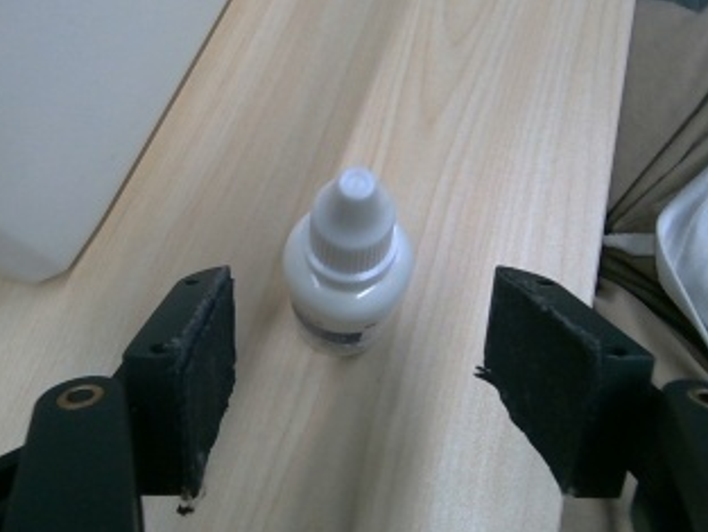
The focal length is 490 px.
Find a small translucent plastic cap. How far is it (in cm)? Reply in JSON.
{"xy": [354, 211], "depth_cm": 8.6}
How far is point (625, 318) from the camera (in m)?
0.256
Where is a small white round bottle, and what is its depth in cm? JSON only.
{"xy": [347, 256], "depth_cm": 9.6}
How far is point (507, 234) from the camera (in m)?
0.174
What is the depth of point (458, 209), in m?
0.177
